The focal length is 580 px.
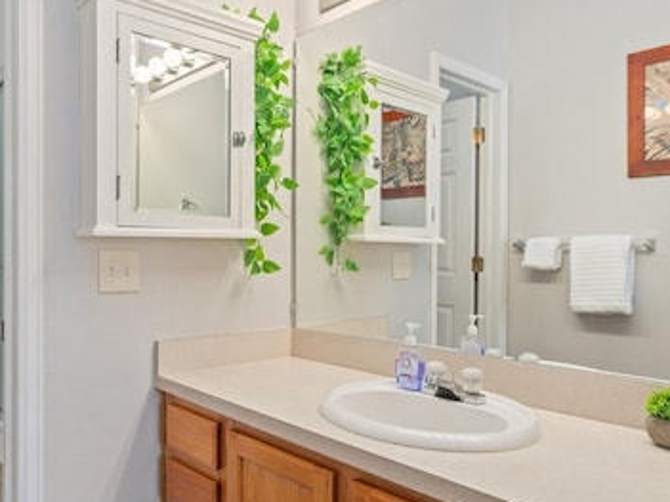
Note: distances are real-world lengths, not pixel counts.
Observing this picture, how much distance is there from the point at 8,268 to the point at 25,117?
398 mm

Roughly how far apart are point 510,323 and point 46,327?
1212 mm

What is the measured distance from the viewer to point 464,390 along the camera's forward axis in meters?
1.40

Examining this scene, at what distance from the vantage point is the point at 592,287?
139cm

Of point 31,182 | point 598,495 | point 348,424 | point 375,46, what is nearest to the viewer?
point 598,495

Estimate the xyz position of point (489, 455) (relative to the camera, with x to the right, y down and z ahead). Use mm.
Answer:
(276, 373, 1085)

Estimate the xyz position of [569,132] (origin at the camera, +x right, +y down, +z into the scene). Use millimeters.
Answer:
(548, -279, 1447)

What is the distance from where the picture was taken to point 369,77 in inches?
74.2

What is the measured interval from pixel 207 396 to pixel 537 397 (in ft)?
2.69

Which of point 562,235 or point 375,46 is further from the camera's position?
point 375,46

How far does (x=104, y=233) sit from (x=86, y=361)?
390 mm

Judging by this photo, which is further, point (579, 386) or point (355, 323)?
point (355, 323)

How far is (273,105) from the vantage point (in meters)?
1.87

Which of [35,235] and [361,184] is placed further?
[361,184]

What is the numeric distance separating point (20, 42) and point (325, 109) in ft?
3.23

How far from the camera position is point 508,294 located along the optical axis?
1543mm

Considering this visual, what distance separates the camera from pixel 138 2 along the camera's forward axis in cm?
147

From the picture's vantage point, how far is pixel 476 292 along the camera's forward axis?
1.61 meters

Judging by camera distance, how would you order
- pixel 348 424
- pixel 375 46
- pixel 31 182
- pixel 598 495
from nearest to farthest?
pixel 598 495 → pixel 348 424 → pixel 31 182 → pixel 375 46

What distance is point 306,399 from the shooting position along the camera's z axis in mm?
1457

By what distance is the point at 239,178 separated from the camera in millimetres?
1708

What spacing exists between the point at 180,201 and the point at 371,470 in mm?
915

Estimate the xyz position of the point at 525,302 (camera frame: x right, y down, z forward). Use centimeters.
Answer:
(47, 13, 151)
